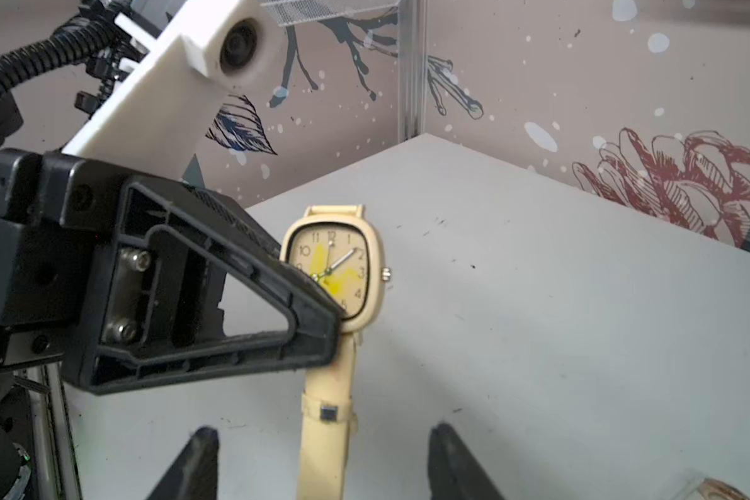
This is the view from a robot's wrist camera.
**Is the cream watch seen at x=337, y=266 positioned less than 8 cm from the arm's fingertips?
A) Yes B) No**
A) Yes

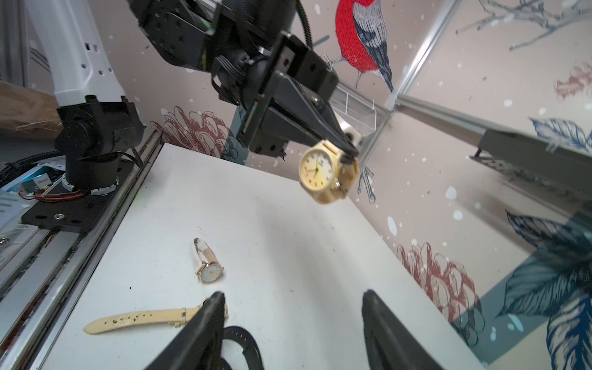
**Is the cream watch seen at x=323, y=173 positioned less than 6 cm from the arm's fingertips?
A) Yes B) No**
B) No

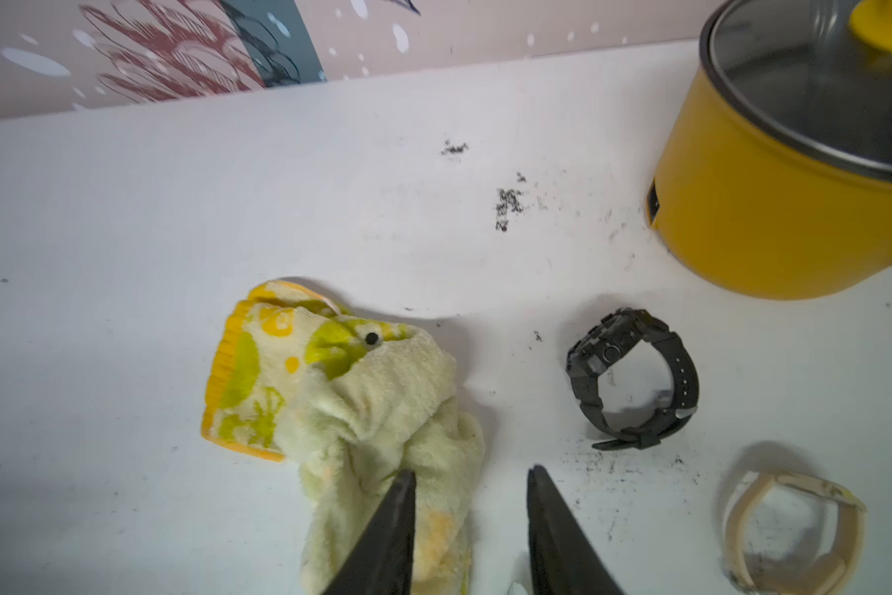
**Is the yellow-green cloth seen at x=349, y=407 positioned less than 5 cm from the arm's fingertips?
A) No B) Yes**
A) No

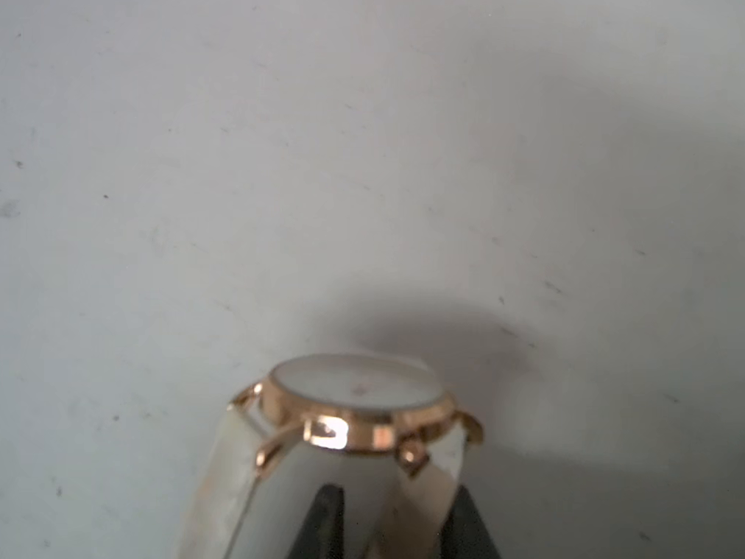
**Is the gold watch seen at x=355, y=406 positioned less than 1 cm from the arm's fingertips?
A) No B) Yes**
A) No

